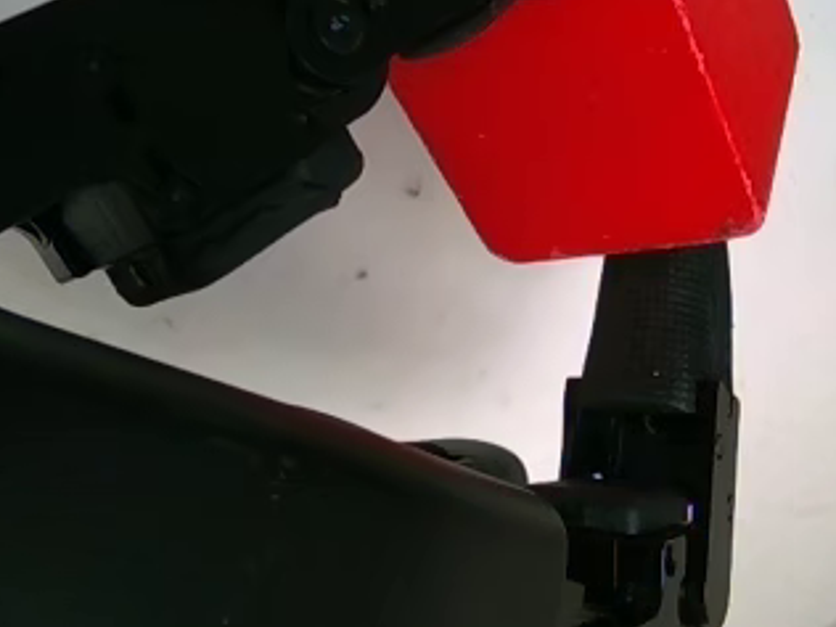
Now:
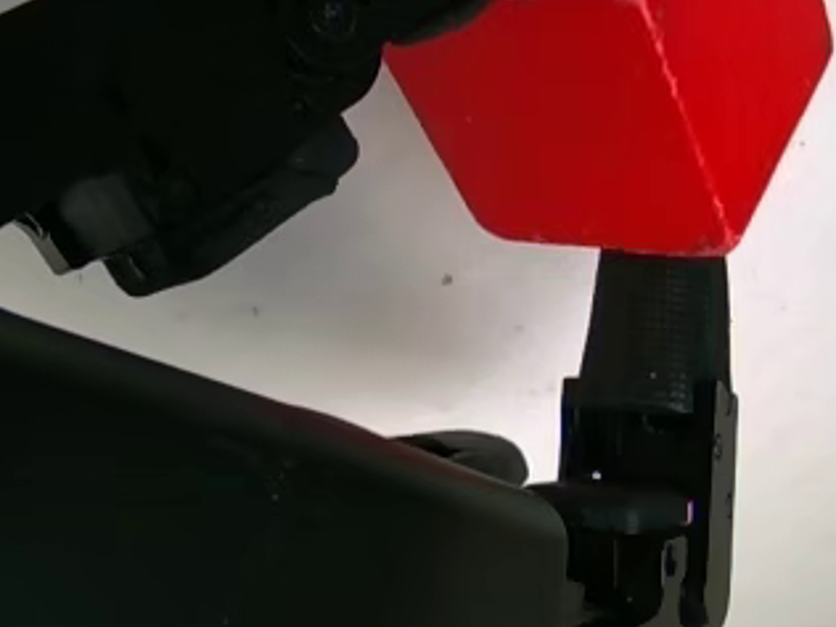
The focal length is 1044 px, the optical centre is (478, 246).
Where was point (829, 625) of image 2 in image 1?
[803, 596]
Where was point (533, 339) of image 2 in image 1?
[459, 330]
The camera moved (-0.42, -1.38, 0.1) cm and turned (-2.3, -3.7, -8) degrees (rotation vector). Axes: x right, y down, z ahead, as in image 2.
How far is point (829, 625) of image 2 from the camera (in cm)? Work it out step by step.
Same point in image 1: (803, 596)
Lens distortion: small
Without the rotation = (803, 596) rotated by (2.3, 3.7, 8) degrees = (823, 603)
Disparity in y = 603 − 625 = -22 px
Pixels from centre = 603 − 246 = 357 px
Depth = (focal length × move down − pixels from centre × move ahead) ÷ disparity = (1044 × (-1.38) − 357 × 0.1) ÷ (-22) = (-1440.72 − 35.7) ÷ (-22) = -1476.42 ÷ (-22) = 67.1 cm
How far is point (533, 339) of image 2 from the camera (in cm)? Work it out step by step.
Same point in image 1: (459, 330)
Lens distortion: small
Without the rotation = (459, 330) rotated by (2.3, 3.7, 8) degrees = (518, 289)
Disparity in y = 289 − 339 = -50 px
Pixels from centre = 289 − 246 = 43 px
Depth = (focal length × move down − pixels from centre × move ahead) ÷ disparity = (1044 × (-1.38) − 43 × 0.1) ÷ (-50) = (-1440.72 − 4.3) ÷ (-50) = -1445.02 ÷ (-50) = 28.9 cm
